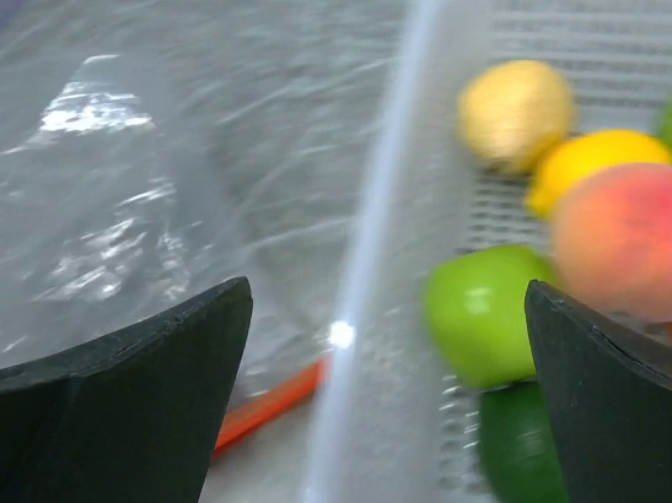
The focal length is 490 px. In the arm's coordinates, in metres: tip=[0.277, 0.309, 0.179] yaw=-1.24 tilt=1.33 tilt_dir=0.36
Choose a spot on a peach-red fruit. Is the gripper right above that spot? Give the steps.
Peach-red fruit: at (645, 236)
Where the gripper would land: (438, 380)
Error right in the picture ~ 0.101 m
Error up in the picture ~ 0.041 m
Picture right, in the arm's axes = (cos(yaw), sin(yaw)) = (cos(-1.24), sin(-1.24)) = (0.325, -0.946)
Picture up, in the arm's axes = (-sin(yaw), cos(yaw)) = (0.946, 0.325)
Move = error right * picture right + error up * picture up = 0.101 * (0.325, -0.946) + 0.041 * (0.946, 0.325) = (0.072, -0.082) m
Target = tip + move = (0.277, 0.309) + (0.072, -0.082) = (0.349, 0.227) m
Distance to move = sqrt(0.072**2 + (-0.082)**2) = 0.109 m
Lined up (within 0.02 m)? 0.109 >= 0.02, so no
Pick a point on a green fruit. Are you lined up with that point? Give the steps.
Green fruit: at (473, 299)
Where the gripper would land: (438, 380)
Error right in the picture ~ 0.026 m
Error up in the picture ~ 0.029 m
Picture right, in the arm's axes = (cos(yaw), sin(yaw)) = (cos(-1.24), sin(-1.24)) = (0.325, -0.946)
Picture up, in the arm's axes = (-sin(yaw), cos(yaw)) = (0.946, 0.325)
Move = error right * picture right + error up * picture up = 0.026 * (0.325, -0.946) + 0.029 * (0.946, 0.325) = (0.036, -0.015) m
Target = tip + move = (0.277, 0.309) + (0.036, -0.015) = (0.313, 0.294) m
Distance to move = sqrt(0.036**2 + (-0.015)**2) = 0.039 m
Lined up (within 0.02 m)? 0.039 >= 0.02, so no
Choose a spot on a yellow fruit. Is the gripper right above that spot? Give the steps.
Yellow fruit: at (517, 109)
Where the gripper would land: (438, 380)
Error right in the picture ~ 0.060 m
Error up in the picture ~ 0.150 m
Picture right, in the arm's axes = (cos(yaw), sin(yaw)) = (cos(-1.24), sin(-1.24)) = (0.325, -0.946)
Picture up, in the arm's axes = (-sin(yaw), cos(yaw)) = (0.946, 0.325)
Move = error right * picture right + error up * picture up = 0.060 * (0.325, -0.946) + 0.150 * (0.946, 0.325) = (0.161, -0.008) m
Target = tip + move = (0.277, 0.309) + (0.161, -0.008) = (0.438, 0.301) m
Distance to move = sqrt(0.161**2 + (-0.008)**2) = 0.161 m
Lined up (within 0.02 m)? 0.161 >= 0.02, so no
